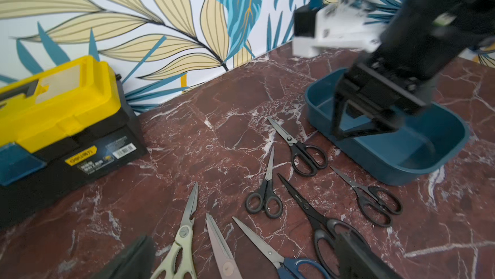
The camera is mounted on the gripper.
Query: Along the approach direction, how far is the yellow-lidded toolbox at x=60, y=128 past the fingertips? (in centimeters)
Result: 21.9 cm
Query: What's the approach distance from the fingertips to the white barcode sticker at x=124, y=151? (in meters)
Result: 0.285 m
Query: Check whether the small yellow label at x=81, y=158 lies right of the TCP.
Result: nope
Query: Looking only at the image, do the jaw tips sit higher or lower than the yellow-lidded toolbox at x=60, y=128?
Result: lower
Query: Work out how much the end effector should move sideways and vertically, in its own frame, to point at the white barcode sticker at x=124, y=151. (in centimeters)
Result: 25.6 cm left / 13.0 cm down
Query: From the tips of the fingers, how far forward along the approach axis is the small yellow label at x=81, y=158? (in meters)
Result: 0.246 m
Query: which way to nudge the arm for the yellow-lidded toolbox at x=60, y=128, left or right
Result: left
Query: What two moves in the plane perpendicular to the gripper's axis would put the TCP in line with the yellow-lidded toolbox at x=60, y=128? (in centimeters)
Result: 30.1 cm left / 4.8 cm down
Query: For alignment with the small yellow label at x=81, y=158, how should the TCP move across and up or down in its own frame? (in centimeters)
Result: 31.4 cm left / 12.1 cm down
